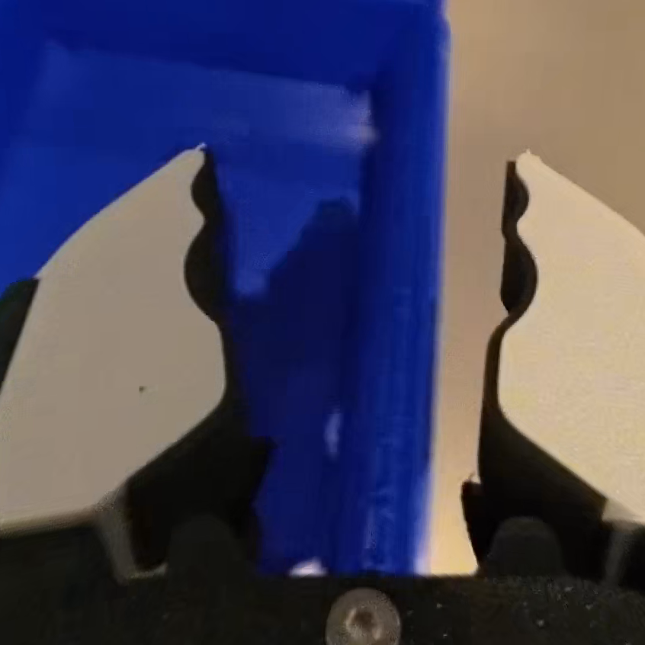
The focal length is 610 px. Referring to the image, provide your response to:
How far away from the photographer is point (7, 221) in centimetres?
30.6

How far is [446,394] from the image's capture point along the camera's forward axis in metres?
0.308

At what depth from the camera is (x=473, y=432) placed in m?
0.306

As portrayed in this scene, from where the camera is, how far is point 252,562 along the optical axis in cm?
29.0

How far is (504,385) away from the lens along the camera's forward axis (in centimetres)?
7.5

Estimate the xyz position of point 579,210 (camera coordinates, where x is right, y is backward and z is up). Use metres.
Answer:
(0.044, -0.101, 0.020)

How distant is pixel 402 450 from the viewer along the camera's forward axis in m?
0.211

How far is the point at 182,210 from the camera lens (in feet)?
0.342

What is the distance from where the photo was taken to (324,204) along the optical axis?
1.036 ft

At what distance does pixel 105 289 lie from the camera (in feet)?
0.296
